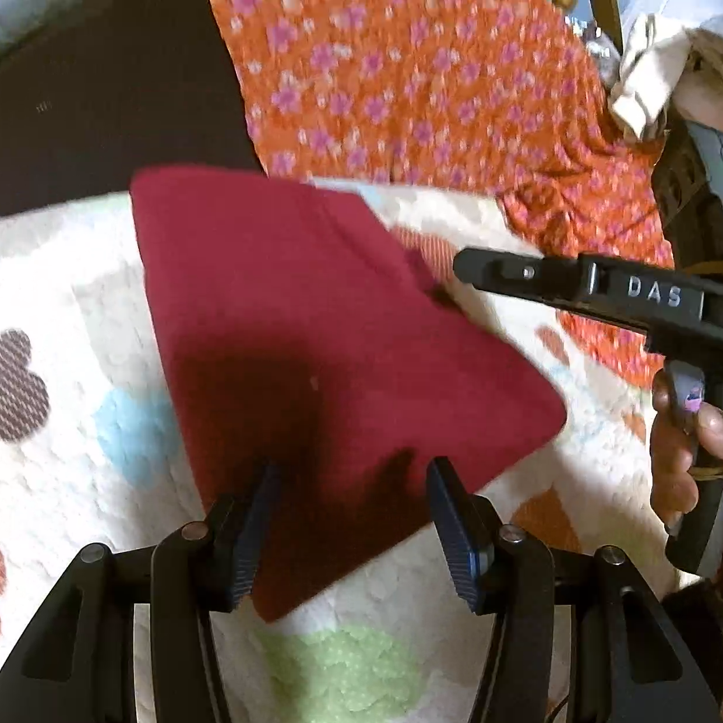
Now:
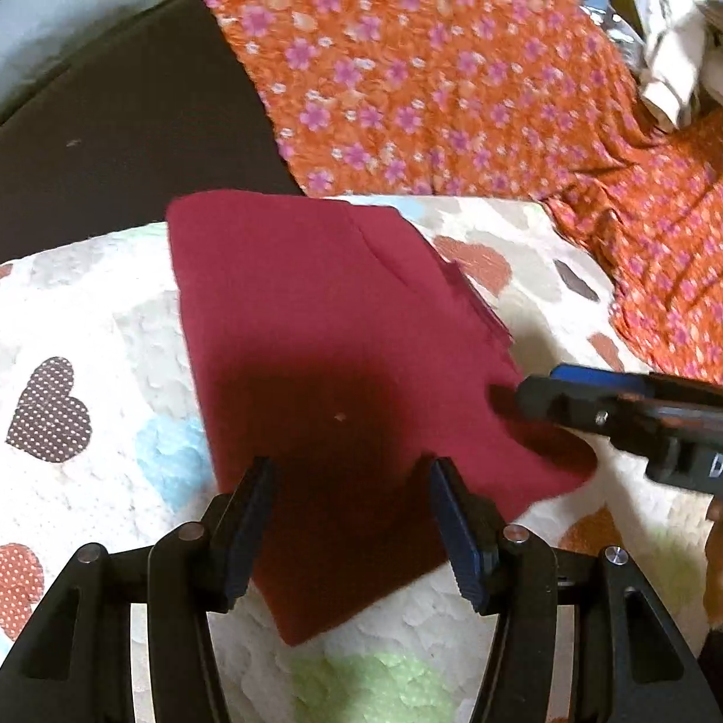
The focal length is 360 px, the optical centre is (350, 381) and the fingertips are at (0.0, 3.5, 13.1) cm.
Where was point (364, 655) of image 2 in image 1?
[336, 630]
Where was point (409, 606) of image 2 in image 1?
[375, 580]
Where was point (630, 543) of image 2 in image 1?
[578, 521]
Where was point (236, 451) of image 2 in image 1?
[203, 428]
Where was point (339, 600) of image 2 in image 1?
[313, 578]
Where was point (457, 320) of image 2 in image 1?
[422, 304]
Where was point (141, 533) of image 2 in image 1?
[103, 513]
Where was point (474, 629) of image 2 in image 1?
[437, 602]
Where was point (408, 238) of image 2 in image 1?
[372, 224]
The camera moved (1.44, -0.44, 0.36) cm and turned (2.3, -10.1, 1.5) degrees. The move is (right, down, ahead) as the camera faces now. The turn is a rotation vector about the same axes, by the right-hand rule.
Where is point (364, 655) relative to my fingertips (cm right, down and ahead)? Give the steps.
Same point in image 1: (336, 630)
Lens distortion: too large to triangulate
Depth by eye ≈ 13.6 cm
Right of the camera ≈ 0.7 cm
Down from the camera ≈ 13.2 cm
From the fingertips = (right, down, depth) - fingertips = (0.7, 13.2, 13.6) - (0.0, 3.5, 13.1) = (0.7, 9.7, 0.5) cm
Between the fingers? no
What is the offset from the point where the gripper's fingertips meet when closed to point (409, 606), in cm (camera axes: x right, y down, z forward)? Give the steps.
Same point in image 1: (375, 580)
Lens distortion: too large to triangulate
Depth by eye ≈ 15.5 cm
Right of the camera ≈ 3.0 cm
Down from the camera ≈ 11.4 cm
From the fingertips = (right, down, depth) - fingertips = (3.0, 11.4, 15.5) - (0.0, 3.5, 13.1) = (3.0, 7.9, 2.4) cm
Between the fingers? no
